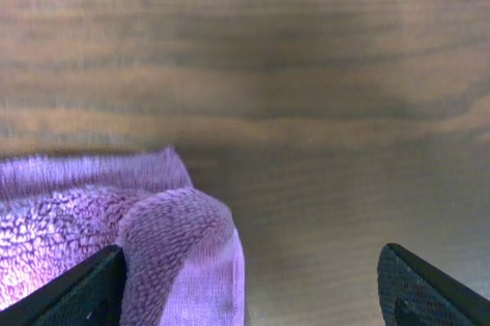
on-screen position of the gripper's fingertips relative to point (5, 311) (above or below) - above
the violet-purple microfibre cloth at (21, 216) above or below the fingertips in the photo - above
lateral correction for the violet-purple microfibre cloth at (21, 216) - 9.3 cm to the left
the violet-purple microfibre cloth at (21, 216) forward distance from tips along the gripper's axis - 4.0 cm
